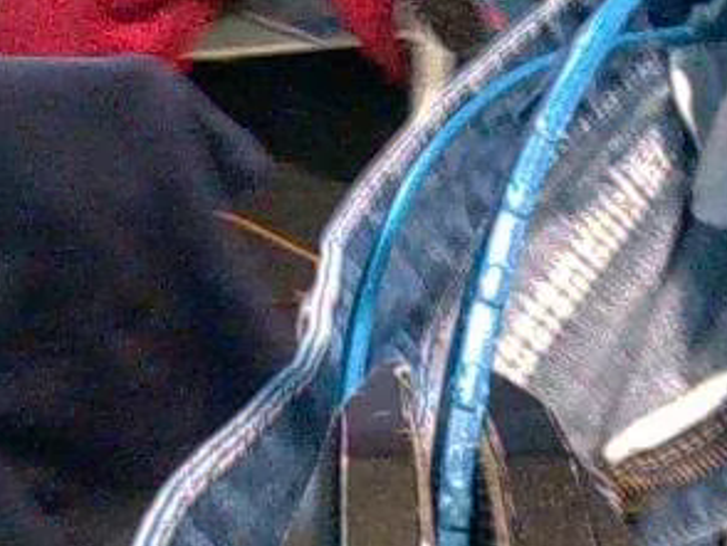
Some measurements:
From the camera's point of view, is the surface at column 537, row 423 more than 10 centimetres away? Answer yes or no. No.
